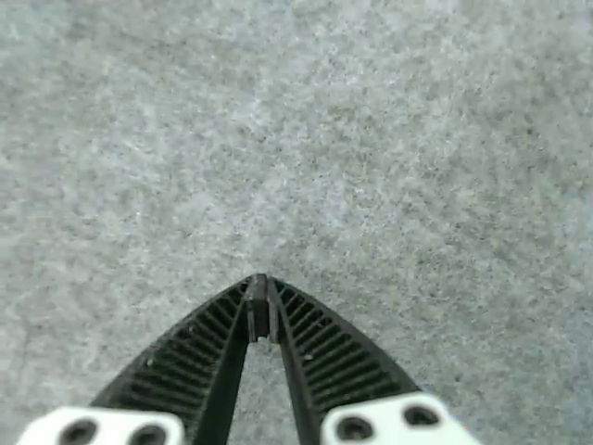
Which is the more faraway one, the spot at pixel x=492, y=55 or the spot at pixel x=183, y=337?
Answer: spot at pixel x=492, y=55
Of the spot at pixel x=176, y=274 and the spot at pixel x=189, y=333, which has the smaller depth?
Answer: spot at pixel x=189, y=333
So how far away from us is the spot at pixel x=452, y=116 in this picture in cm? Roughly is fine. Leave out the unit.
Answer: 13
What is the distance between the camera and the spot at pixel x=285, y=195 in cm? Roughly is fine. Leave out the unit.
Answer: 13
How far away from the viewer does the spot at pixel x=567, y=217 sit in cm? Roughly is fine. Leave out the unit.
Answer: 14
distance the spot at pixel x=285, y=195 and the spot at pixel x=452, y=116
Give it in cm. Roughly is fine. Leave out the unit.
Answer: 6
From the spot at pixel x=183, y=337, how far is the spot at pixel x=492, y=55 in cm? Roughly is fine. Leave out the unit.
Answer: 12
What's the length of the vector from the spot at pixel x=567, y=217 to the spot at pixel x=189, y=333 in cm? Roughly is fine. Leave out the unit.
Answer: 12
